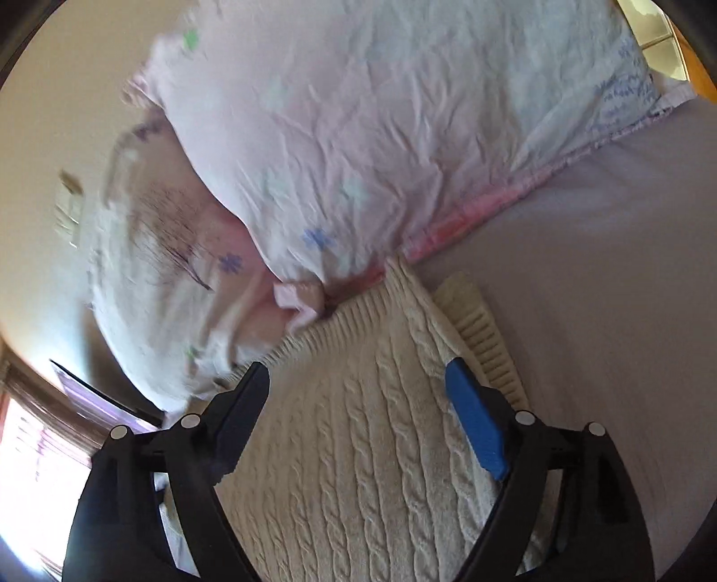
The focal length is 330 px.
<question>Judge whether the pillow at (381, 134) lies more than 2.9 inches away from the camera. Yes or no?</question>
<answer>yes</answer>
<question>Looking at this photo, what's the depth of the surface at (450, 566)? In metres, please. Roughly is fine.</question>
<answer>approx. 0.09 metres</answer>
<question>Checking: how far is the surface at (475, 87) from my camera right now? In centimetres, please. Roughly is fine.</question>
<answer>approx. 14 centimetres</answer>
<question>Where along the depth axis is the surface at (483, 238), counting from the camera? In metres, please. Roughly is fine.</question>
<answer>approx. 0.20 metres</answer>
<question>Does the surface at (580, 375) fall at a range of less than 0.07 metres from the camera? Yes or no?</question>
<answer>no</answer>
